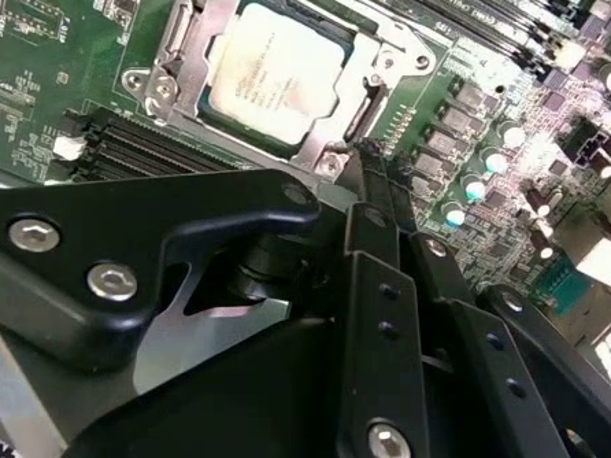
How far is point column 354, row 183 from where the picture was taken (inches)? The camera is 5.7 in from point column 354, row 183.
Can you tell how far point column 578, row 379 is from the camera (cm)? 9.7 cm from the camera.
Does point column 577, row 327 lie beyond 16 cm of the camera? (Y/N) Y
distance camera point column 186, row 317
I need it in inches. It's roughly 4.0 in from the lens.
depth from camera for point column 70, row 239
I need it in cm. Estimated at 7.6 cm.
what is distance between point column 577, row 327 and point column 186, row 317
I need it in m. Around 0.193 m, point to point.
